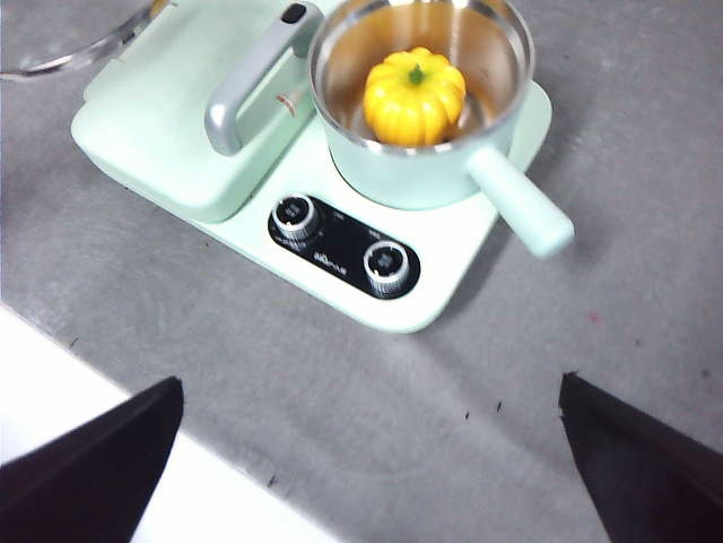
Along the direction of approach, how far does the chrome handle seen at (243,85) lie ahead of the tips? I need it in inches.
11.9 in
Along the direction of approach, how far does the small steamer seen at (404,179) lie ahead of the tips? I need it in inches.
10.3 in
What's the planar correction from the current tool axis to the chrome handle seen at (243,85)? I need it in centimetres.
left: 9.6 cm; up: 6.2 cm
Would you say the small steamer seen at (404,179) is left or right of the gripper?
right
